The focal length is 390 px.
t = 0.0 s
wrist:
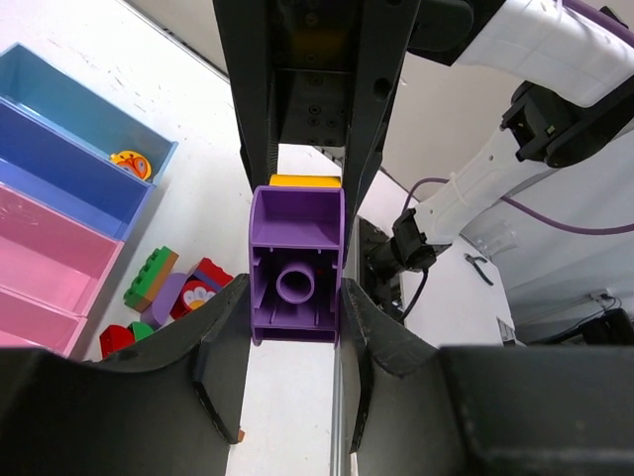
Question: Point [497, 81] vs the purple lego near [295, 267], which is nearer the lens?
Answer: purple lego near [295, 267]

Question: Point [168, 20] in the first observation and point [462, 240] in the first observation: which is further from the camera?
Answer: point [462, 240] in the first observation

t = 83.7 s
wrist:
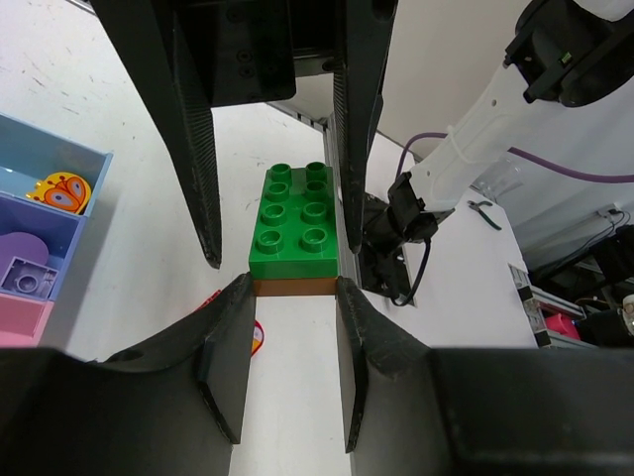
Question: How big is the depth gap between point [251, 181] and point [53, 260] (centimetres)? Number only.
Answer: 21.4

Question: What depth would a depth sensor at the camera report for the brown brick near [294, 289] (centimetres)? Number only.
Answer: 14.6

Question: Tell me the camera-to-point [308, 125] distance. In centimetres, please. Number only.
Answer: 73.5

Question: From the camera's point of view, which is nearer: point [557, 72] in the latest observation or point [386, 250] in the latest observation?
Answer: point [557, 72] in the latest observation

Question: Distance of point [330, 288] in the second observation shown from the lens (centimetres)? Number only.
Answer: 14.5

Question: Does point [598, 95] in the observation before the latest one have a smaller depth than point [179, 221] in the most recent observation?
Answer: Yes

